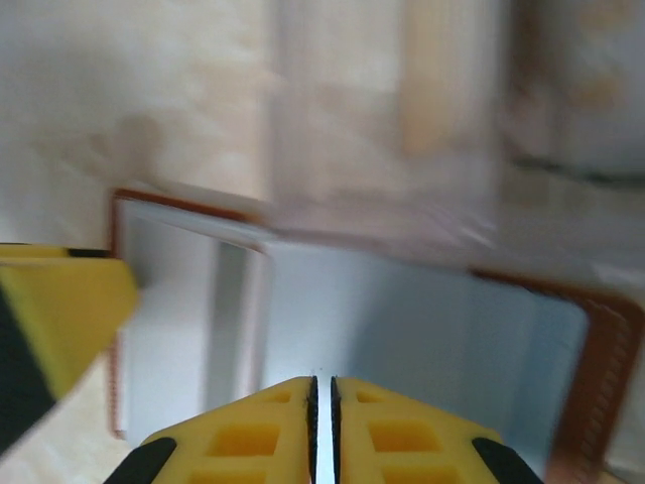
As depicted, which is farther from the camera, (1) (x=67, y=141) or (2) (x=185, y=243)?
(1) (x=67, y=141)

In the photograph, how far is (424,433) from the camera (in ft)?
0.226

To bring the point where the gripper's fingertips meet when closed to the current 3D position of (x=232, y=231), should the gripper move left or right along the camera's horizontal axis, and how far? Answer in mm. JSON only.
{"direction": "left", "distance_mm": 30}

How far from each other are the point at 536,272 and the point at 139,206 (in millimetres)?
127

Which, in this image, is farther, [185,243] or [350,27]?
[185,243]

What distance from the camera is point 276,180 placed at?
0.384ft

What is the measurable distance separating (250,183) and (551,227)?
82mm

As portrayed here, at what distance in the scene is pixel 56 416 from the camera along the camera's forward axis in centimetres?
19.7

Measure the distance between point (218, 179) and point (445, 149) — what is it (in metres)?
0.071

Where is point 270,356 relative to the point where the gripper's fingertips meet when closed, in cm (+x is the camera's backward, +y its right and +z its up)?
(-3.3, -1.7, 0.0)

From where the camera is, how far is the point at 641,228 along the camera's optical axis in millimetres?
80

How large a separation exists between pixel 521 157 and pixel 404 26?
4.2 cm

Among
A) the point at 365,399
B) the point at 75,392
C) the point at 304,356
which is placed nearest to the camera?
the point at 365,399

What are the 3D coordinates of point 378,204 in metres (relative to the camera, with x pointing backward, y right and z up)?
(-0.104, 0.015, 0.011)

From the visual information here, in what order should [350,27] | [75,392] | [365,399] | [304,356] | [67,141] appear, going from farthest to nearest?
[75,392]
[67,141]
[304,356]
[350,27]
[365,399]

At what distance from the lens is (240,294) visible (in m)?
0.128

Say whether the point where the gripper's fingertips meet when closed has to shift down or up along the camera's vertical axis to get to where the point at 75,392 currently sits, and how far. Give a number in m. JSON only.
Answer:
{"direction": "down", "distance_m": 0.034}

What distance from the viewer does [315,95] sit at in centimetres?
10.7

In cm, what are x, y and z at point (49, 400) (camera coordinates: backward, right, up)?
(-9.3, -6.5, -3.7)

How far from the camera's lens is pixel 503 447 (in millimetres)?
61

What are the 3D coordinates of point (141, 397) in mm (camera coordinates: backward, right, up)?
(-158, -73, -61)

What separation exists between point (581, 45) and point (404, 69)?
0.036 metres

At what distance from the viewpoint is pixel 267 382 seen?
5.04 inches

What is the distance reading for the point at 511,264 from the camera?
92 mm

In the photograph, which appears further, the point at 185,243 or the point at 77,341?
the point at 185,243

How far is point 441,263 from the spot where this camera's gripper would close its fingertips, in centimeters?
4.3
